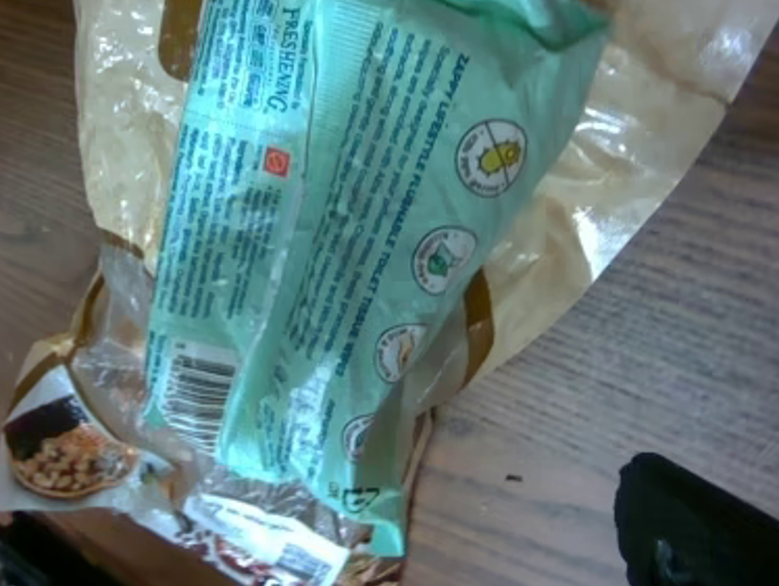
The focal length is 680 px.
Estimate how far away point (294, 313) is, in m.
0.131
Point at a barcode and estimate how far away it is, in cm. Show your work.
Position in the image: (198, 376)
Opposite edges: (166, 394), (224, 409)
Apparent size = √((224 - 166)² + (409 - 394)²) = 60 px
Physical size ≈ 1.3 cm
Distance = focal length · physical size / apparent size = 680 · 1.3 / 60 = 14.7 cm
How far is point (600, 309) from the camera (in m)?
0.146
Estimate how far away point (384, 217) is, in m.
0.119
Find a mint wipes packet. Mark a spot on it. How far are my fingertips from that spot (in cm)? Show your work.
Where the fingertips would meet: at (304, 484), depth ≈ 9.5 cm
Mint wipes packet: at (392, 74), depth ≈ 11.4 cm
Ahead = object depth - fingertip depth = 11.4 - 9.5 = 1.9 cm
Right of the fingertips ≈ 1.5 cm
Down from the fingertips ≈ -6.2 cm
Distance = √(ahead² + right² + down²) = √(1.9² + 1.5² + (-6.2)²) = 6.7 cm
